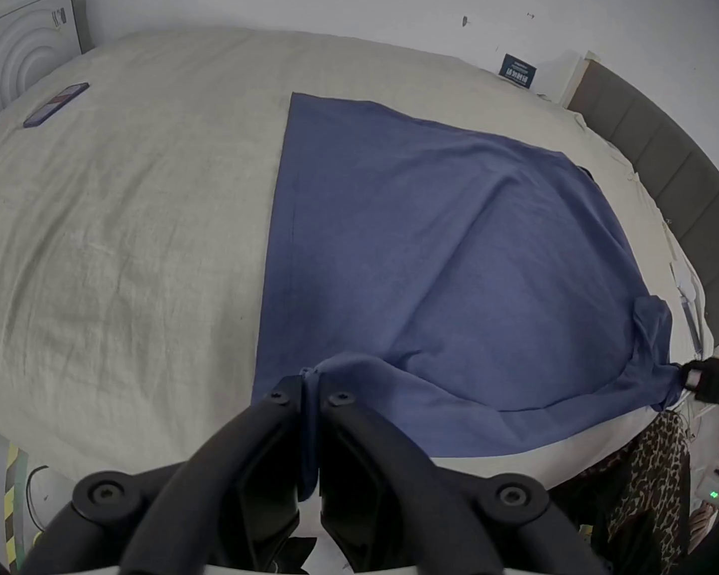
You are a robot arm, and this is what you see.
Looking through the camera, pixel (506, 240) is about thirty centimetres away.
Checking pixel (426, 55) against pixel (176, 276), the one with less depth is pixel (176, 276).
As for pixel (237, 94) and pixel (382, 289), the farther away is pixel (237, 94).
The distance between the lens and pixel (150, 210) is twenty centimetres.
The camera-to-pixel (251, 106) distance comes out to thirty-two centimetres.
